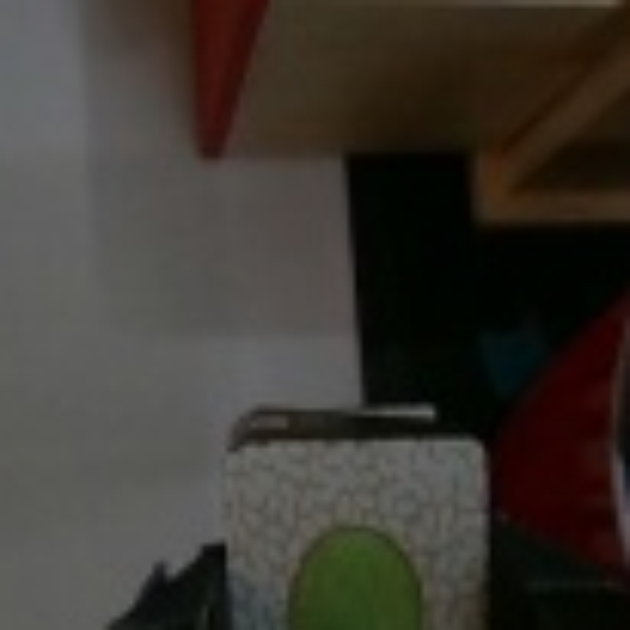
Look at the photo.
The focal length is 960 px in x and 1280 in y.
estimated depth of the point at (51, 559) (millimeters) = 277
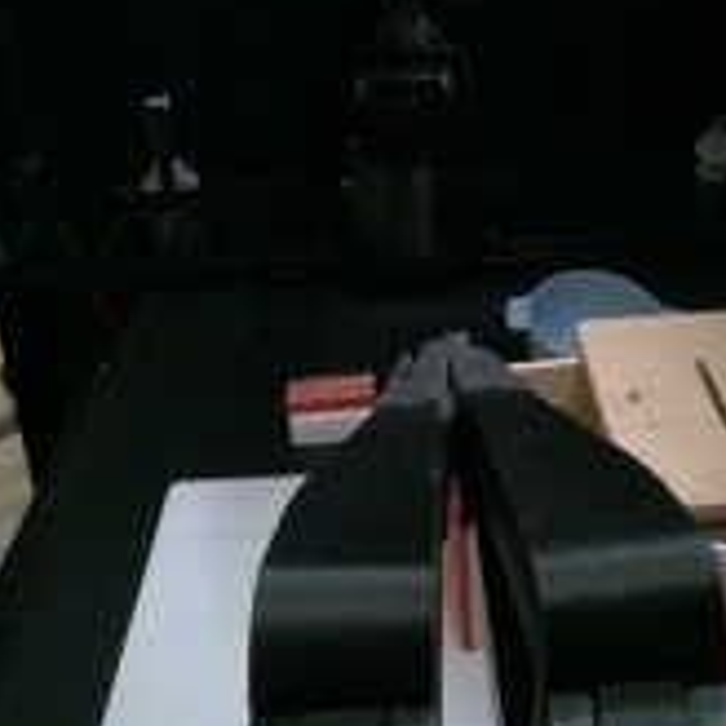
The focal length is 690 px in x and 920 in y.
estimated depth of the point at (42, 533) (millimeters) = 542
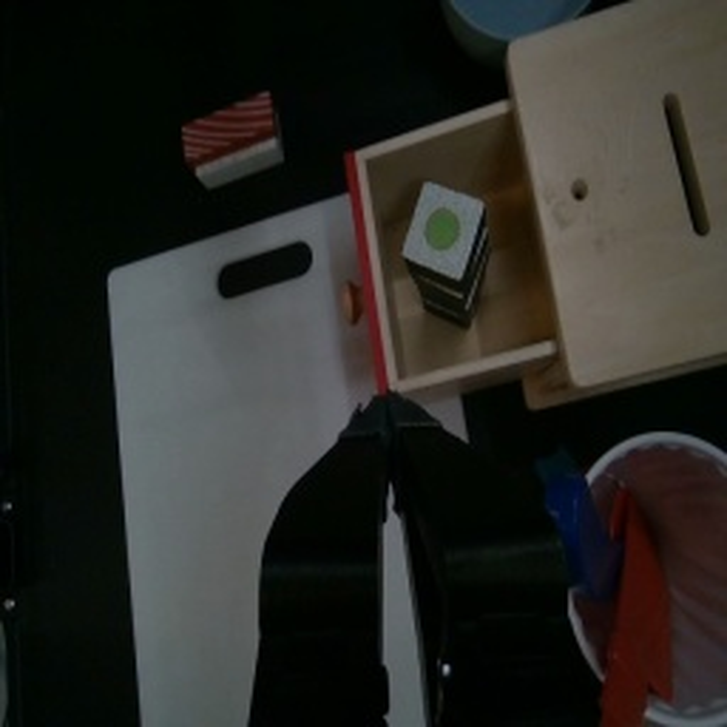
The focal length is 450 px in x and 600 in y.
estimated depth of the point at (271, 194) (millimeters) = 367
